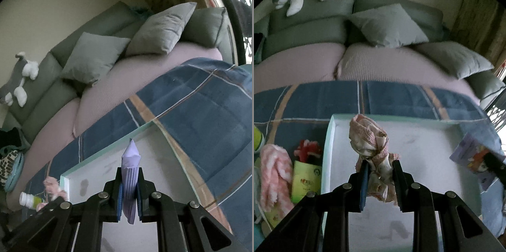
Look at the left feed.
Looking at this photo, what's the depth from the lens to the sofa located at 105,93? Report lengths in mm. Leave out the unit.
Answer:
529
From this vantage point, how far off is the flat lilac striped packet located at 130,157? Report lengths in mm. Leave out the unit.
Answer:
88
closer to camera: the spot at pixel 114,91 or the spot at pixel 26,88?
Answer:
spot at pixel 114,91
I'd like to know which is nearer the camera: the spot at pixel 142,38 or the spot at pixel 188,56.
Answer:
spot at pixel 188,56
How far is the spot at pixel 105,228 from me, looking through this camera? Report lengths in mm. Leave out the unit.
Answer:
175
